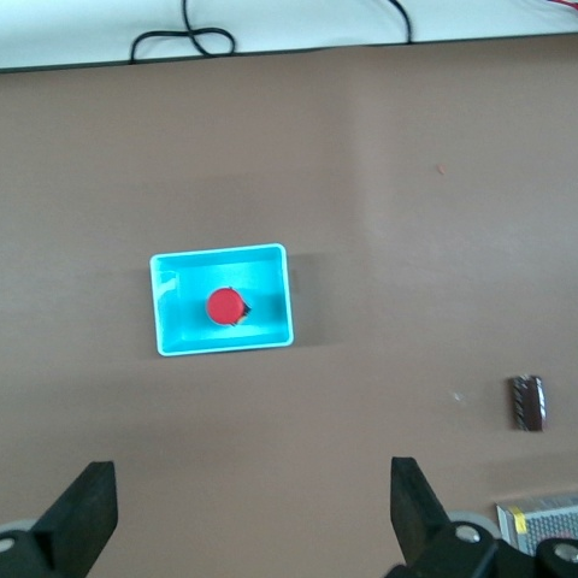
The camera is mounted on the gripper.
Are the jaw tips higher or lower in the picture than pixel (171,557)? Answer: higher
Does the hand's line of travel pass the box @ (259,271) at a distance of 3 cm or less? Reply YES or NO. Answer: NO
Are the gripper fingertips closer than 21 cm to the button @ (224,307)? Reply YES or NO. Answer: NO
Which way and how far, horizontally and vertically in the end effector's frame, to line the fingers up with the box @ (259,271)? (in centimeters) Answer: left: 2.2 cm and up: 5.4 cm
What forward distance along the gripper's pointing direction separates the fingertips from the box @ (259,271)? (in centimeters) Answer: about 40.9 cm
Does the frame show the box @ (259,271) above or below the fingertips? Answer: above
